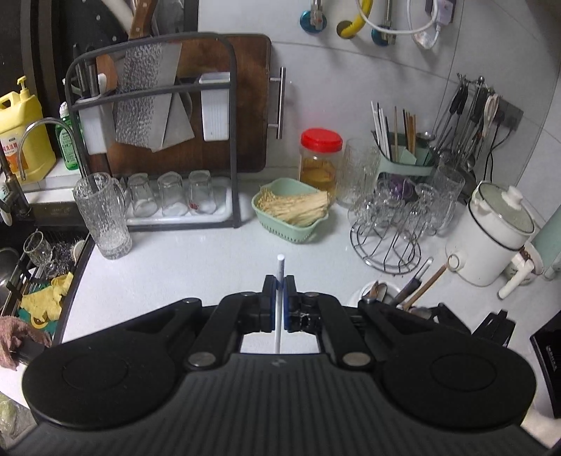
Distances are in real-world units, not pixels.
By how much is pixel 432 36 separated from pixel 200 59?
0.52 m

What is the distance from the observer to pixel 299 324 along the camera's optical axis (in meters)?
0.10

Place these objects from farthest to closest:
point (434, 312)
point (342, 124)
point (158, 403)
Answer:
point (342, 124) > point (434, 312) > point (158, 403)

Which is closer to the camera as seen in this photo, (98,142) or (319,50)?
(98,142)

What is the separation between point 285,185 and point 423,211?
0.31 meters

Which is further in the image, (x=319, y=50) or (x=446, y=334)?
(x=319, y=50)

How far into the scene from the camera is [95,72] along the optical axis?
0.30 metres

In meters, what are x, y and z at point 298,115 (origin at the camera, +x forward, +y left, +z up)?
(0.564, -0.043, 0.241)

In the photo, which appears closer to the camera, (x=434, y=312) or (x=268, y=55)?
(x=434, y=312)

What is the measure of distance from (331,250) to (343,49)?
1.410 feet

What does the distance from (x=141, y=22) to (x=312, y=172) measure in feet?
1.45

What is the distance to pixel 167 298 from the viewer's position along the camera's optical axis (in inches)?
15.90

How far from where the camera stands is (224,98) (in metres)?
0.37

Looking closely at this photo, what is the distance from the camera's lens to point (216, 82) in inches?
13.65

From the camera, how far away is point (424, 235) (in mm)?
576

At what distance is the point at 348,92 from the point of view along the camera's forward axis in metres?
0.53

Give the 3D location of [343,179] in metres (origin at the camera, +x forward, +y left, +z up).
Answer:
(0.596, -0.149, 0.099)

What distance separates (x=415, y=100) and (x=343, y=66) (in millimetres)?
214

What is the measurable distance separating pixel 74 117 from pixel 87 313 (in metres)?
0.34

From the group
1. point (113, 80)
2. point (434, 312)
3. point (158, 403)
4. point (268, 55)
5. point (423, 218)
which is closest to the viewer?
point (158, 403)

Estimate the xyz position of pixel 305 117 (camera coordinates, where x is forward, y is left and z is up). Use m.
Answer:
(0.568, -0.059, 0.238)

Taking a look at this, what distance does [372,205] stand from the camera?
19.41 inches

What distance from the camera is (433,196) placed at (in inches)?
19.09
